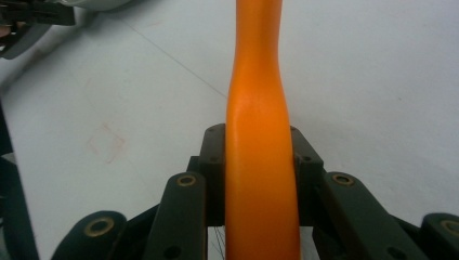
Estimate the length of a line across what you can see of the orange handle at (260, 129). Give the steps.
True size ~ 2.2 cm
Endpoints: (226, 129), (289, 129)
Size in pixels = 289 - 226 = 63 px
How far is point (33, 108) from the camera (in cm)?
29.0
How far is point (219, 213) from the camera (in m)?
0.079
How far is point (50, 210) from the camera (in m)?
0.210
